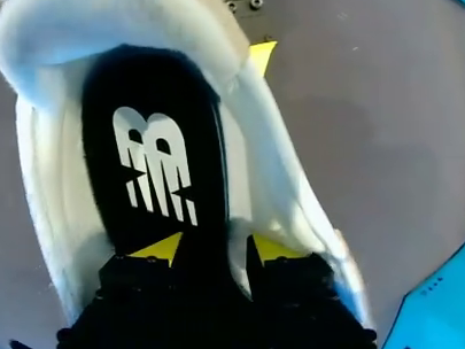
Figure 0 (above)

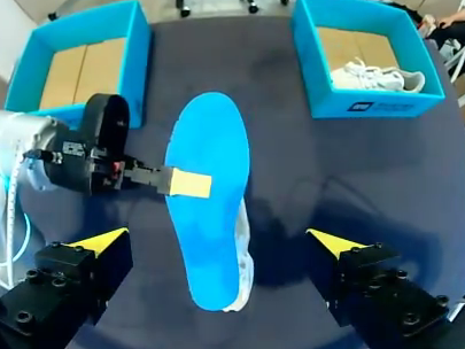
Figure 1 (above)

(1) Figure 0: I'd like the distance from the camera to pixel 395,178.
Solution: 18.3 centimeters
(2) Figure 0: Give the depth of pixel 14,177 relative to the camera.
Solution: 12.3 centimeters
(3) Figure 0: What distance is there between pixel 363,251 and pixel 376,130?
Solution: 10.9 centimeters
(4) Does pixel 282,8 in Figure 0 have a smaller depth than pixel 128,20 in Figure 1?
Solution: yes
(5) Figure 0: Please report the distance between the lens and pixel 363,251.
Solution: 19.2 centimeters
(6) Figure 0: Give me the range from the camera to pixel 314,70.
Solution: 14.9 centimeters
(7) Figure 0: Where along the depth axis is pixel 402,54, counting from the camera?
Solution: 16.2 centimeters
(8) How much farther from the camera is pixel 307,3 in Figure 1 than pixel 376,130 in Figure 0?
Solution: 32.0 centimeters
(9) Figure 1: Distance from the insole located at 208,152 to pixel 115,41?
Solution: 57.2 centimeters
